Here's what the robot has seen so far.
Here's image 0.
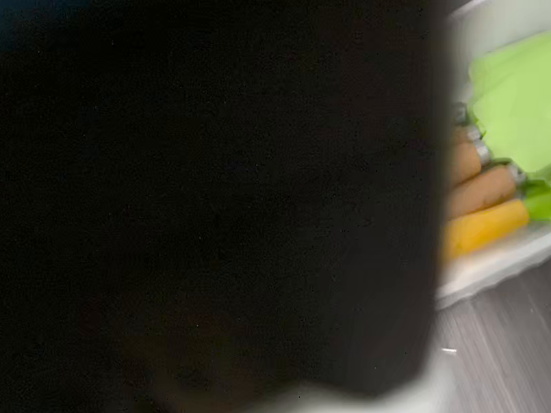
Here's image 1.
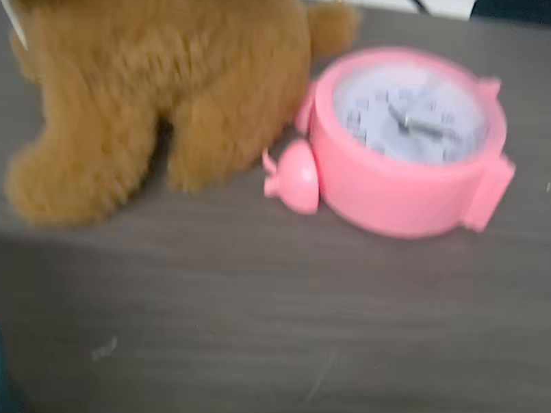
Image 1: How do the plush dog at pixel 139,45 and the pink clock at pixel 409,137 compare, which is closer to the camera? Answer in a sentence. The plush dog is in front.
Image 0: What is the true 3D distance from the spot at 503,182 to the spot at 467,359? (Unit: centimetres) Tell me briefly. About 11.0 cm.
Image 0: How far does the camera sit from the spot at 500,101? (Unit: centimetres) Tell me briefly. Around 31.3 cm.
